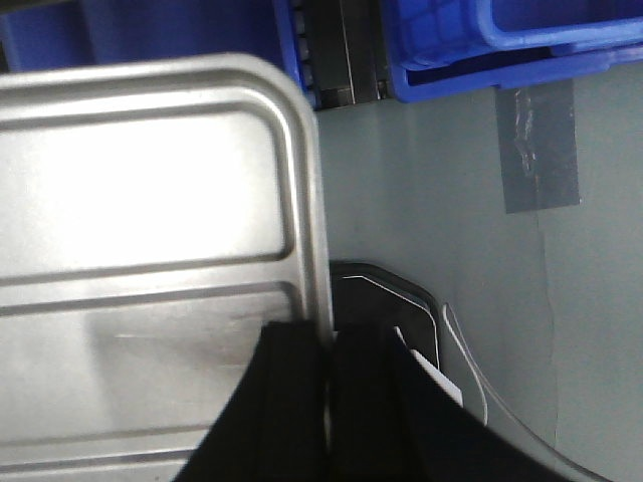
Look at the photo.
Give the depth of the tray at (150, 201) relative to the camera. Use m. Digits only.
0.108

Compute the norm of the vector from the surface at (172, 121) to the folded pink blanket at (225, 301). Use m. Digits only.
no folded pink blanket visible

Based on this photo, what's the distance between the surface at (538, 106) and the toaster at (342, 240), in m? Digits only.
no toaster visible

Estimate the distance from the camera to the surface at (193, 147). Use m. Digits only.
0.107

